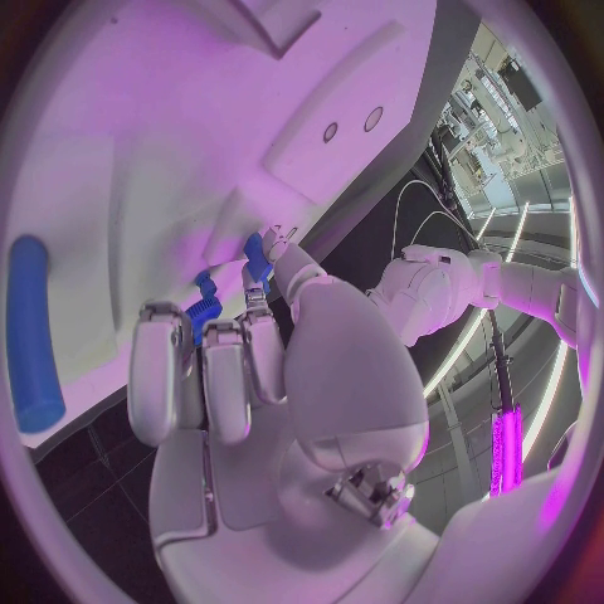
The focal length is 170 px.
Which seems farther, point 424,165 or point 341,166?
point 424,165

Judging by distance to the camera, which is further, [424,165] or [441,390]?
[441,390]

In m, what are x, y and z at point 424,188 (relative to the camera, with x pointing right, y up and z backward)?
(0.520, 0.369, -0.512)

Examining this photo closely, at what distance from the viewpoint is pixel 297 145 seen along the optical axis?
83 millimetres

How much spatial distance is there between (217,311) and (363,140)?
20.0cm

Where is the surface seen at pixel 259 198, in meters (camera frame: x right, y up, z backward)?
(-0.025, 0.056, -0.104)

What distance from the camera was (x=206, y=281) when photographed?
12.7 cm

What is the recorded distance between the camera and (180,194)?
6.1 cm

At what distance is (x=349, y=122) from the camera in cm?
8.8

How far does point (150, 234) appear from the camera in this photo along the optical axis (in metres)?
0.061

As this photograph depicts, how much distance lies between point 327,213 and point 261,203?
6.53 inches

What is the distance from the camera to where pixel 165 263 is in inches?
3.28

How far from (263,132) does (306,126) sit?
0.024m

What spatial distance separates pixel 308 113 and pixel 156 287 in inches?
4.91

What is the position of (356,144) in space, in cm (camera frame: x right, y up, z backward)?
(5.3, 11.2, -12.0)

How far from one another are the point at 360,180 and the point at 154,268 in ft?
0.863

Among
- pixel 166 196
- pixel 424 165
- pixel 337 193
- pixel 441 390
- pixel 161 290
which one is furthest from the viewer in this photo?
pixel 441 390

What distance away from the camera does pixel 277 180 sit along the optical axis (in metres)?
0.105

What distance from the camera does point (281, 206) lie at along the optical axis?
0.129 metres

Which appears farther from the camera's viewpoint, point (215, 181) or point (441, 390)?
point (441, 390)

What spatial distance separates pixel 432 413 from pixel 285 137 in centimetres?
311.5

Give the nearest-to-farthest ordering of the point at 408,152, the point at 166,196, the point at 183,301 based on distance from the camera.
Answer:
the point at 166,196 < the point at 183,301 < the point at 408,152

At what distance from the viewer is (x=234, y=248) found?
12.3cm
